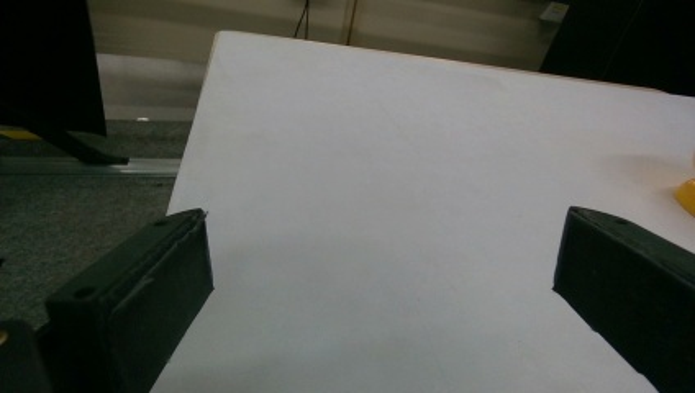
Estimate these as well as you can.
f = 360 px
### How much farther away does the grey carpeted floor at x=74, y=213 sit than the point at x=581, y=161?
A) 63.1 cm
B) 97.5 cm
A

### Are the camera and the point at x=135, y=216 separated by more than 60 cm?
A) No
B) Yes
B

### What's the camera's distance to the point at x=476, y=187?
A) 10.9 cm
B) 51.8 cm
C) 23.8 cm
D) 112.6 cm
C

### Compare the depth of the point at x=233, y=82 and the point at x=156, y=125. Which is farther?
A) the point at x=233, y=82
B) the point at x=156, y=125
B

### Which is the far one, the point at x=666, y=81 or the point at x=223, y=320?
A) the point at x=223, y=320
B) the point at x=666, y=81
B

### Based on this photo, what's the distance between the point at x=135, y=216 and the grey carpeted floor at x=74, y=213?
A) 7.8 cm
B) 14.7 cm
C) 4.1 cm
B

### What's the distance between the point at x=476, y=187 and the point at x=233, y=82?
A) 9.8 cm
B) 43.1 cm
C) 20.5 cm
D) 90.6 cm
C

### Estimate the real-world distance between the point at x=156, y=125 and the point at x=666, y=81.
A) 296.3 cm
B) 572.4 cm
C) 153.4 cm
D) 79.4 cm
C

